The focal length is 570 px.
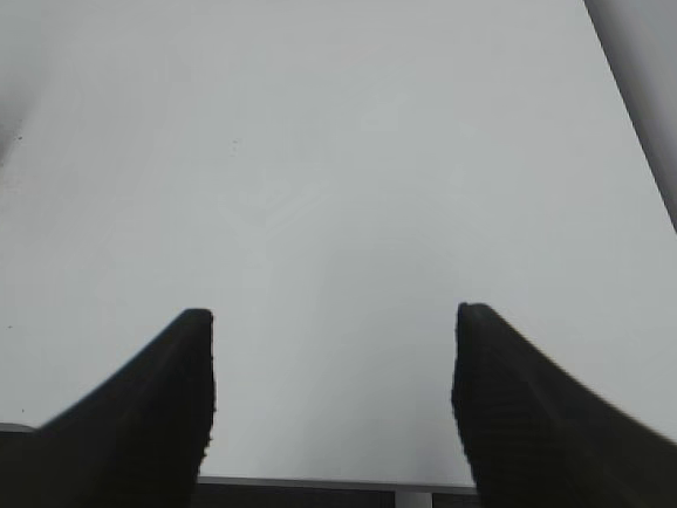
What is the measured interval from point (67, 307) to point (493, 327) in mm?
326

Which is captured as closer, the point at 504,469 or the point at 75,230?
the point at 504,469

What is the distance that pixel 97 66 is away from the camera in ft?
1.59

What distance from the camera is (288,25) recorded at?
1.726 feet

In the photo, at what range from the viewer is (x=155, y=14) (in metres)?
0.53

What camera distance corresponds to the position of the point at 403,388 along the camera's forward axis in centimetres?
34.5

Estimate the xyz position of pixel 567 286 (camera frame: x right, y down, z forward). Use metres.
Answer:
(0.153, 0.021, 0.387)

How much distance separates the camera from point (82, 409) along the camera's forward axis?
0.08m

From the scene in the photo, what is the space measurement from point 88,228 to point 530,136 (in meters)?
0.34

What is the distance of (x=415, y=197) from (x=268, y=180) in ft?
0.36

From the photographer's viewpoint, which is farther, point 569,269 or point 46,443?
point 569,269

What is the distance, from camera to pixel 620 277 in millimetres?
392

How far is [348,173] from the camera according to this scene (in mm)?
432

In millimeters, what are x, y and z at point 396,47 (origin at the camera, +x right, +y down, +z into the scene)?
(53, -188, 515)

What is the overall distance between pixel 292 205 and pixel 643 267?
0.25 meters

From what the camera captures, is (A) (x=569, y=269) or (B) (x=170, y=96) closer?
(A) (x=569, y=269)

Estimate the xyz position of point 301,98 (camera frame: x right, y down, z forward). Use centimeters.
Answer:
(-3.1, -12.9, 47.3)

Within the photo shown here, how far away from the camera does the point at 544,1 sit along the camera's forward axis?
22.11 inches

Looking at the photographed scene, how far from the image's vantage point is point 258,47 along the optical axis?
507 millimetres

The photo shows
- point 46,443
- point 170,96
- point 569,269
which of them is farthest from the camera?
point 170,96

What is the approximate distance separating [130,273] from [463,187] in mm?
243

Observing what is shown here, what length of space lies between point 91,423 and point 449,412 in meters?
0.29

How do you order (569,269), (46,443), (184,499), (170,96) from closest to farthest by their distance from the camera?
1. (46,443)
2. (184,499)
3. (569,269)
4. (170,96)
